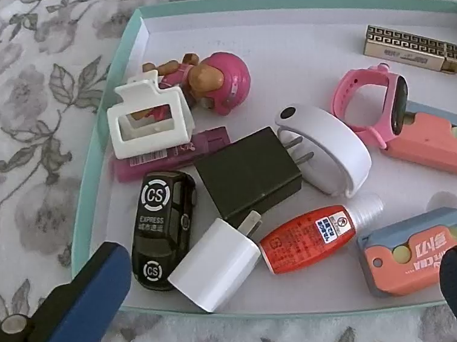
Going from the white hair clip located at x=149, y=119 to the black charger located at x=249, y=179, what are the camera-frame left/right, up/down and forward/back distances? [cm]
Answer:
Right 7.1 cm, down 3.6 cm, back 3.2 cm
To land on the white hair clip, should the white charger located at x=218, y=264 move up or down on screen?
Answer:
Up
To put the white charger located at x=218, y=264 where the tray located at x=100, y=134 is, should it go right or left in the photo?
Answer:
Left
